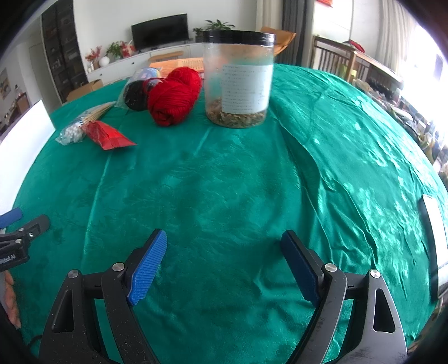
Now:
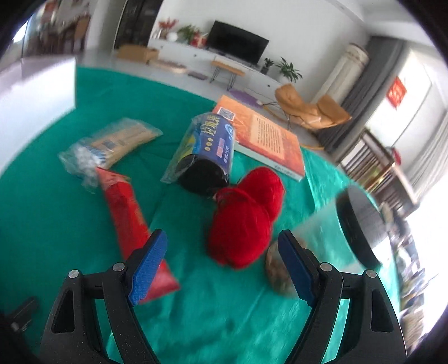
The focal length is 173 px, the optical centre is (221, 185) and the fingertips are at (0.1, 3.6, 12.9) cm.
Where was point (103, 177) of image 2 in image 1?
[84, 128]
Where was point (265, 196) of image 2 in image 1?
[185, 79]
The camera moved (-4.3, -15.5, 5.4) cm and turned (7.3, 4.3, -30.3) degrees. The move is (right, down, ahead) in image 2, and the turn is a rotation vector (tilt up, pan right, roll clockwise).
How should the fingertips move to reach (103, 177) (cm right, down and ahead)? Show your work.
Match in image 1: (84, 128)
Lens distortion: too large to triangulate
Depth by eye ≈ 13.8 cm
Right of the camera ≈ -11.4 cm
Down from the camera ≈ -0.8 cm
Offset = (right, down, depth) − fingertips = (-11.4, -0.8, 13.8) − (0.1, 3.6, 12.9) = (-11.5, -4.4, 0.9) cm
Is that point where the fingertips would close? no
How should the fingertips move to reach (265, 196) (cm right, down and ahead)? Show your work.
Match in image 1: (185, 79)
Lens distortion: too large to triangulate
Depth by eye ≈ 16.2 cm
Right of the camera = (x − centre x) × depth ÷ focal length = (265 − 221) × 16.2 ÷ 173 = 4.1 cm
Down from the camera = (y − centre y) × depth ÷ focal length = (196 − 185) × 16.2 ÷ 173 = 1.0 cm
Offset = (right, down, depth) − fingertips = (4.1, 1.0, 16.2) − (0.1, 3.6, 12.9) = (4.0, -2.6, 3.3) cm
Is that point where the fingertips would close? no
